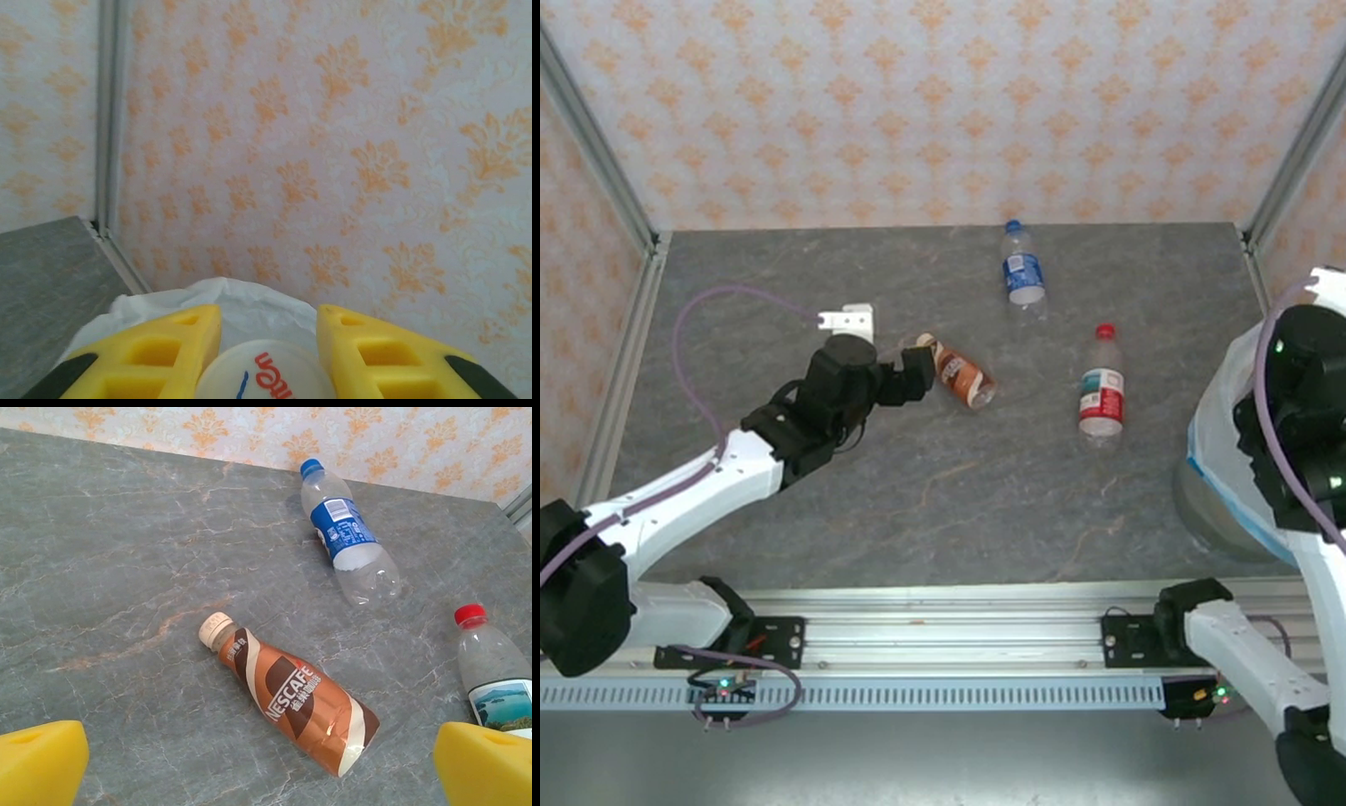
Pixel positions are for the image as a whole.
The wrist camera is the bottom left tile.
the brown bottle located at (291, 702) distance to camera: 0.262 m
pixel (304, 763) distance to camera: 0.290 m
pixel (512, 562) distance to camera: 0.588 m
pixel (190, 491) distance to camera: 0.439 m
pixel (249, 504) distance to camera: 0.461 m
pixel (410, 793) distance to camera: 0.304 m
